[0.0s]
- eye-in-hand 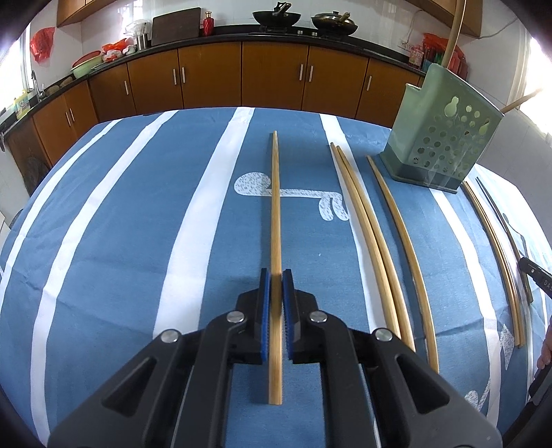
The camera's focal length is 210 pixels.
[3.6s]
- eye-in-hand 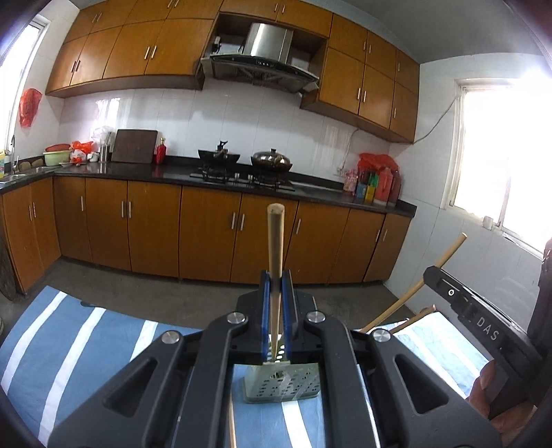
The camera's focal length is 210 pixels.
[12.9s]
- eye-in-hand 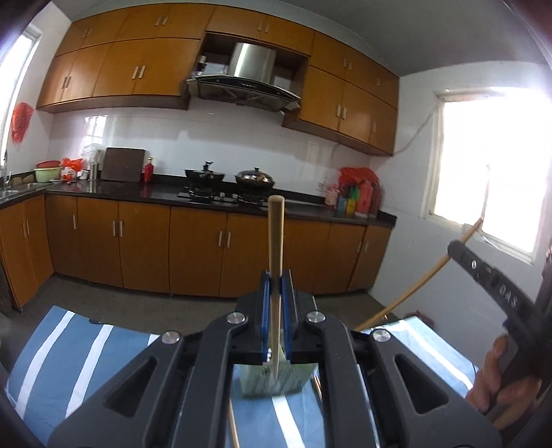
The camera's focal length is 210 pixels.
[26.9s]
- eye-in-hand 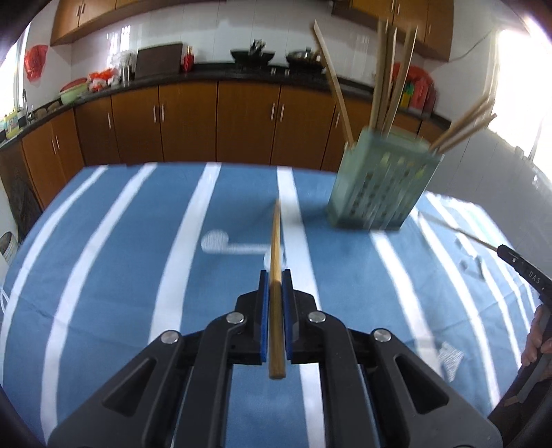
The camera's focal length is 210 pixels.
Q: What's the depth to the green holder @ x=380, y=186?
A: 245 millimetres
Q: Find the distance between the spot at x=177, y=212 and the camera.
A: 270 millimetres
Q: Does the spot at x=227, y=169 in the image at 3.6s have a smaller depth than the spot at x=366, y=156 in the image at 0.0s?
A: no
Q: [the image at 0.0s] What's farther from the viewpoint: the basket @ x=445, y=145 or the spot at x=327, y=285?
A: the basket @ x=445, y=145
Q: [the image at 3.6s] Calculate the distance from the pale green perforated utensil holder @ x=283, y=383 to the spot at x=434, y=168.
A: 2013 millimetres
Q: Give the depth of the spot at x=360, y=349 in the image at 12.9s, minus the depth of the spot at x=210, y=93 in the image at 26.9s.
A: -991 millimetres
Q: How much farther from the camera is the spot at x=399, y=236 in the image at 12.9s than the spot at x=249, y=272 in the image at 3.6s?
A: 279 millimetres
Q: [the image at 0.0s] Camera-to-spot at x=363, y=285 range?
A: 132 millimetres
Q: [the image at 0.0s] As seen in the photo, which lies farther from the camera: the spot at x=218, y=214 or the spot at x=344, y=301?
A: the spot at x=218, y=214
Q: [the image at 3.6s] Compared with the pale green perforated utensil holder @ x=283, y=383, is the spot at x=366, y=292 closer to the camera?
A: no
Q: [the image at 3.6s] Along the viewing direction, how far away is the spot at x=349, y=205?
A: 1504 millimetres
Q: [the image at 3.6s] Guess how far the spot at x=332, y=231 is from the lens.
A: 1541 millimetres
